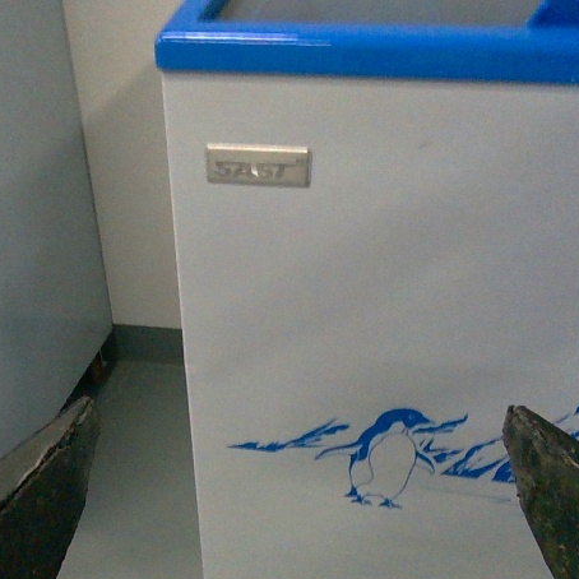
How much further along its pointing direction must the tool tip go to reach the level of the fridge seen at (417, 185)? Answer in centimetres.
Roughly 25.0 cm.
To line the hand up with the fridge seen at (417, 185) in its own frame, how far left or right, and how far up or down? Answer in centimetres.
In the gripper frame, pointing the fingers straight at the fridge seen at (417, 185) calls for a shift of 9.8 cm right and 2.4 cm down.
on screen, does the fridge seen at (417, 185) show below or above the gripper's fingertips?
In the image, the fridge seen at (417, 185) is above the gripper's fingertips.
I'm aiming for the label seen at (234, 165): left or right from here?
I'd say left.
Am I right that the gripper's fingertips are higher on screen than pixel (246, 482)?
Yes.
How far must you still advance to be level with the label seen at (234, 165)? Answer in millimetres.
About 272 mm along the axis.
